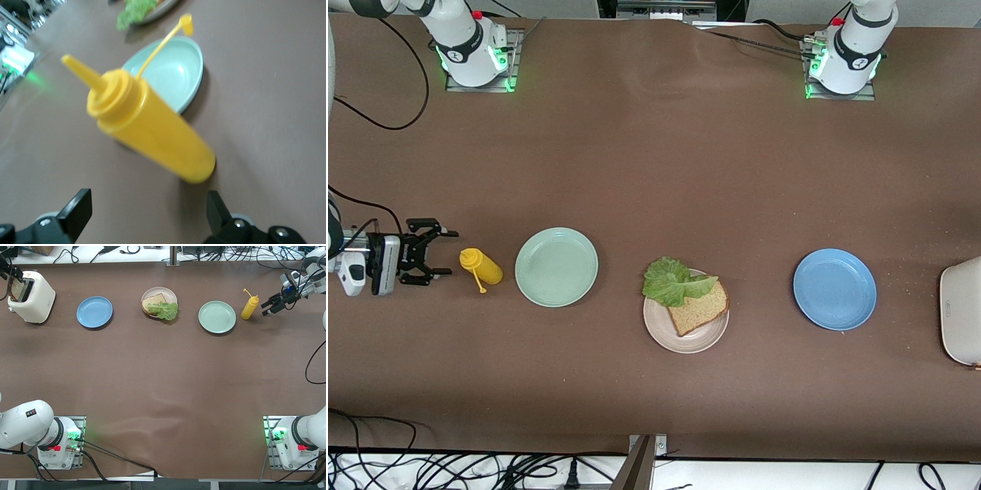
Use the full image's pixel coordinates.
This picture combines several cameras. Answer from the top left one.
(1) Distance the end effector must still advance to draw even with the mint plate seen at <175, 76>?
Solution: 17.6 cm.
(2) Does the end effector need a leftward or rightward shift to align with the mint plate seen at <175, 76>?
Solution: Right.
